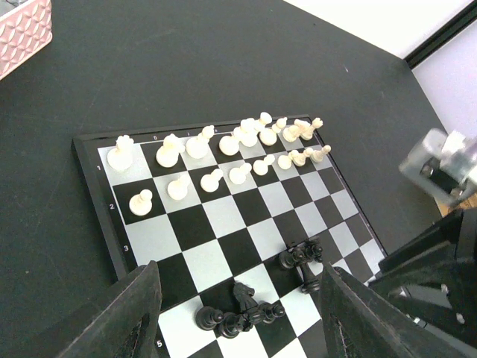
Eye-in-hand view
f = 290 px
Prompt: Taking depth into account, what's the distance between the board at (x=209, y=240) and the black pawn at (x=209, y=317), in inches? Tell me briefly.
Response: Roughly 2.2 inches in a straight line.

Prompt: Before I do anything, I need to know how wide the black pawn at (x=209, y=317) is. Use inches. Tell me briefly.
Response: Probably around 0.6 inches.

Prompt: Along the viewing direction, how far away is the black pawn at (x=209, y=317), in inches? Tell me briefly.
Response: Roughly 7.7 inches from the viewpoint.

